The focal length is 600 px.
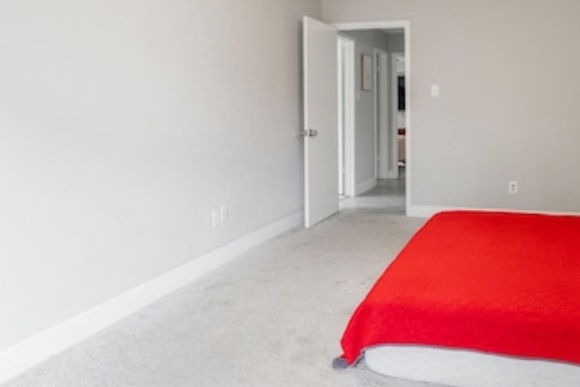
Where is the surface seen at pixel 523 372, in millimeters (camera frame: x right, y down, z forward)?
(818, 623, 2162)

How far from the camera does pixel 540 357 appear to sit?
6.94ft

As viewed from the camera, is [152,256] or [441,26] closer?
[152,256]

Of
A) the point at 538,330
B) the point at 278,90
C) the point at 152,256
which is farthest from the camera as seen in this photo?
the point at 278,90

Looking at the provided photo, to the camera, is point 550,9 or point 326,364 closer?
point 326,364

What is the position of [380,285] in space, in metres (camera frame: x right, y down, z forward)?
(0.37, 0.37, 2.47)

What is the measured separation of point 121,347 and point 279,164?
2.60 m

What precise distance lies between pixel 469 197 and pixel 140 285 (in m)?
3.58

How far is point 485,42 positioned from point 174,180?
345 centimetres

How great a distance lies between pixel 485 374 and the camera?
2.22 meters

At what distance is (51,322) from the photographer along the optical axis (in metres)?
2.61

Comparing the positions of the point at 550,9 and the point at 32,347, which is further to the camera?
the point at 550,9

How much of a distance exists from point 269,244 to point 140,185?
1.63 metres

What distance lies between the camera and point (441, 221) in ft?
12.1

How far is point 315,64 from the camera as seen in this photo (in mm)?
5278

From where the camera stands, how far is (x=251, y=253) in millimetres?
4351

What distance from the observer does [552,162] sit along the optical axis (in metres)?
5.46

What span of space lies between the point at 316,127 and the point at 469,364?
3.38 meters

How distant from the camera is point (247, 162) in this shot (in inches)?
175

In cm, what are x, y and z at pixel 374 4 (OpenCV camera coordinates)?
(81, -184, 572)

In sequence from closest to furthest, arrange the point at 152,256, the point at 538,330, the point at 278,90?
the point at 538,330
the point at 152,256
the point at 278,90

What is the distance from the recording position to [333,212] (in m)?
5.94

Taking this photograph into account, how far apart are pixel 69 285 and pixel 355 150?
507 centimetres
